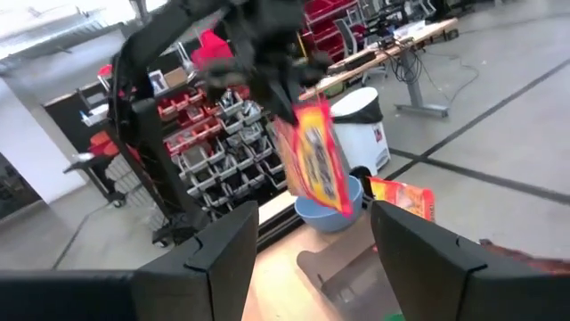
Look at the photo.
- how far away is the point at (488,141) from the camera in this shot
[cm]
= 209.5
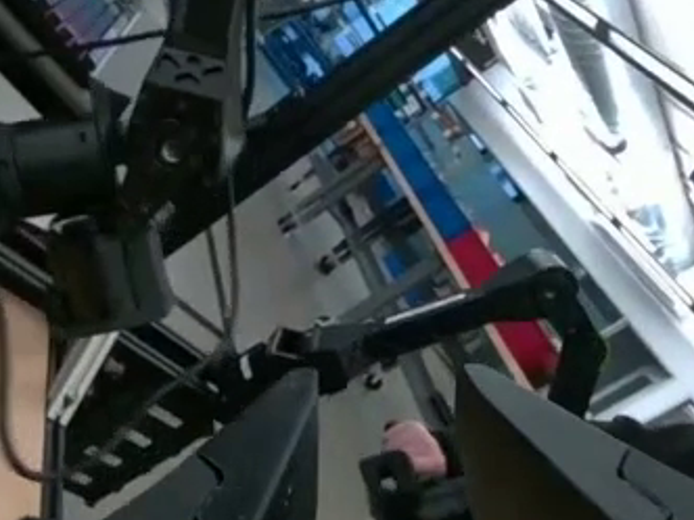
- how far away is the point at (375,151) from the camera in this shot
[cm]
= 505.2
